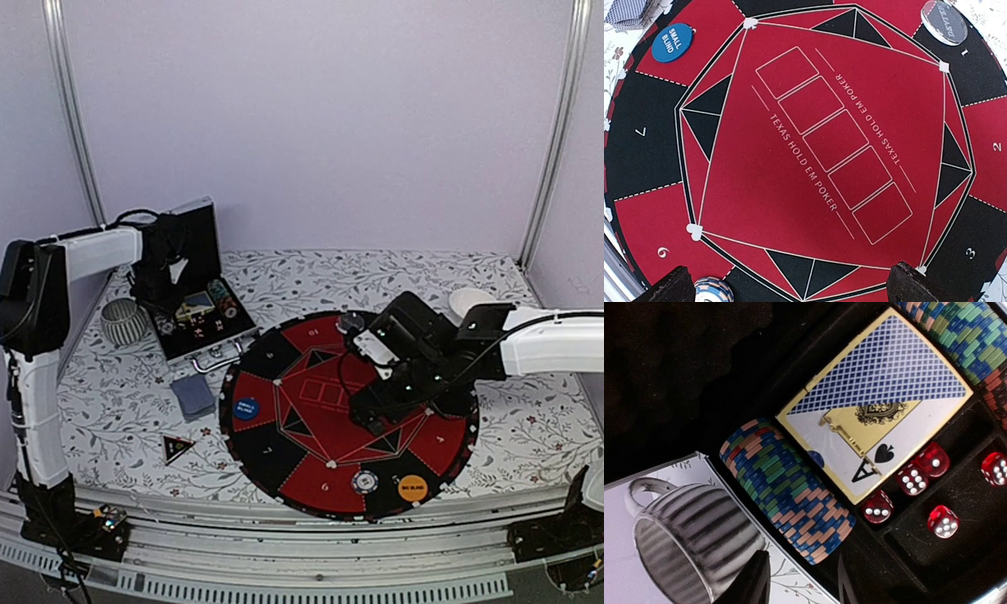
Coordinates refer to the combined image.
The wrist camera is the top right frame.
To center on the blue button at 673,41, the arm must translate left.
The approach depth from the fingertips to the blue button at 673,41 is about 17.4 centimeters.
Relative to the camera, the chip at 712,301 sits at a depth of 16.9 centimeters.
Relative to where the gripper currently aims, the chip at 712,301 lies 6.6 centimeters left and 9.4 centimeters down.
